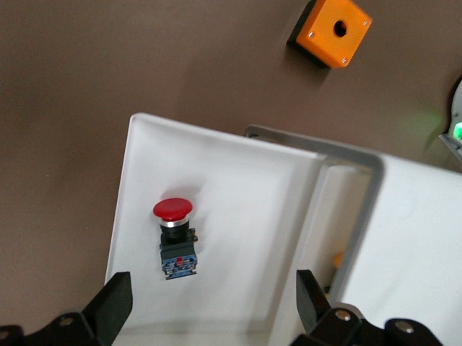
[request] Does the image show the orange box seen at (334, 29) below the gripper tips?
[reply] no
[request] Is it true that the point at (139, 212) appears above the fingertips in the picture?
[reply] yes
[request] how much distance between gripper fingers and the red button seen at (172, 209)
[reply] roughly 4.6 inches
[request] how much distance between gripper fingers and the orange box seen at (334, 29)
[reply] roughly 14.7 inches
